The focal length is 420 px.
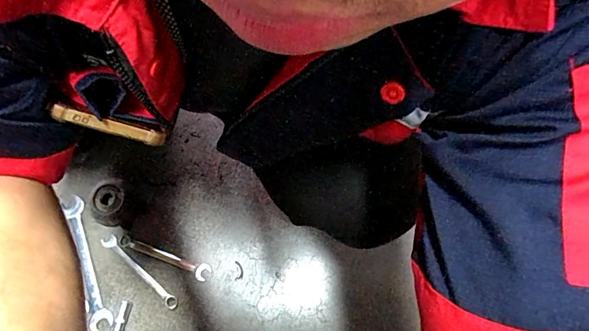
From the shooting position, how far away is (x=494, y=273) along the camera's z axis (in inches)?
7.51

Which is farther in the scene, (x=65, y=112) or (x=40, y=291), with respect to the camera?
(x=65, y=112)

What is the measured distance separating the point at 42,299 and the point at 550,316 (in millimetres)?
240

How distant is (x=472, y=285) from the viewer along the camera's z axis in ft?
0.65

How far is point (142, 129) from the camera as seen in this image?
0.921 feet

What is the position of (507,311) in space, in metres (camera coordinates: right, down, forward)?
(0.092, 0.063, 0.187)

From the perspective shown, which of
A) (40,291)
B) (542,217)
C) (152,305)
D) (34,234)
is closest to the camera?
(542,217)

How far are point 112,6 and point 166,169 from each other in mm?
616

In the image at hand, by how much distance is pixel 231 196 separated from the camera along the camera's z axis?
78.0cm

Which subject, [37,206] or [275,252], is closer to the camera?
[37,206]

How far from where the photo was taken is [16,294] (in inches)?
8.19

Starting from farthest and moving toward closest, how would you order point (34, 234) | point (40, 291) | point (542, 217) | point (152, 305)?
1. point (152, 305)
2. point (34, 234)
3. point (40, 291)
4. point (542, 217)

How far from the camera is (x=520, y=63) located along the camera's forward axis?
0.18m

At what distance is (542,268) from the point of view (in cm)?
18.2

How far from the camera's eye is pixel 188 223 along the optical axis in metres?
0.77

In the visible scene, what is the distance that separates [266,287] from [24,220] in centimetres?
53.7

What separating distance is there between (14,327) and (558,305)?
0.788 ft

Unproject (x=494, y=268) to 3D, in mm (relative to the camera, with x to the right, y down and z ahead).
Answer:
(88, 45, 191)

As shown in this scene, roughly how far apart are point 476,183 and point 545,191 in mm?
28

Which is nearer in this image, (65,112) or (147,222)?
(65,112)

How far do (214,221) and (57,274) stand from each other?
1.747 ft

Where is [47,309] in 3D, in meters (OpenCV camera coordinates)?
(-0.128, 0.075, 0.214)

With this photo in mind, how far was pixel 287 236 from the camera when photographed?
2.507ft
